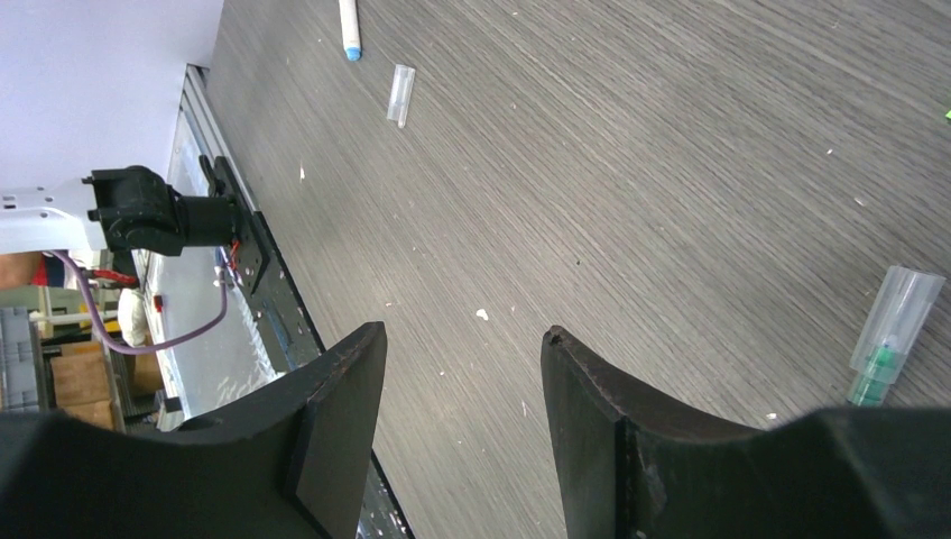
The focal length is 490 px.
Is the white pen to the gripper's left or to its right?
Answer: left
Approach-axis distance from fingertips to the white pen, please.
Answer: 12.9 inches
